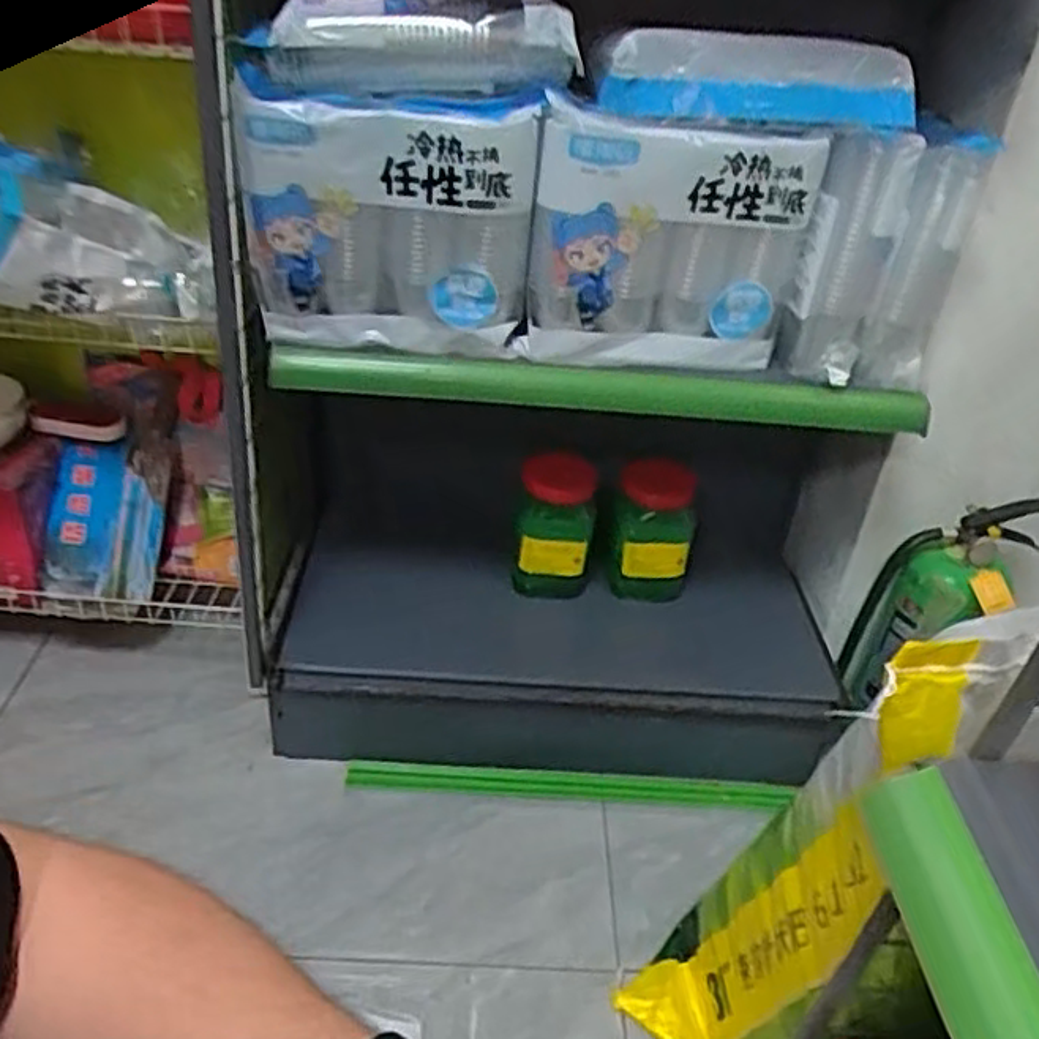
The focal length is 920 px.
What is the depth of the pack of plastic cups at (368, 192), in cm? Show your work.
Opposite edges: (240, 182), (536, 182)
Physical size ≈ 26.6 cm
Apparent size = 536 − 240 = 296 px
Depth = focal length × physical size ÷ apparent size = 920 × 26.6 ÷ 296 = 82.7 cm
